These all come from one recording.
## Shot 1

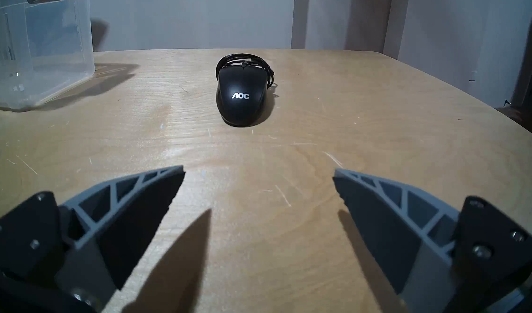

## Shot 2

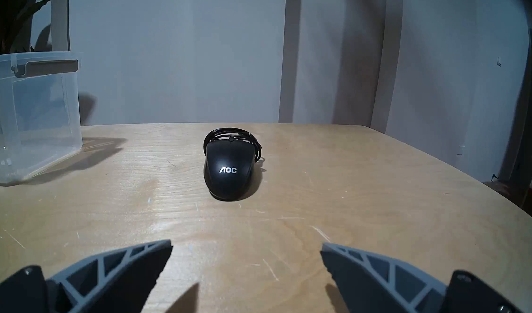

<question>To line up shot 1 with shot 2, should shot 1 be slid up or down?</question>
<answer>down</answer>
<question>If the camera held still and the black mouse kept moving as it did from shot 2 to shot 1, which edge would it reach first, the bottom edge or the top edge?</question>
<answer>the top edge</answer>
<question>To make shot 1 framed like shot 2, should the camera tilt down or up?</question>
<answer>up</answer>
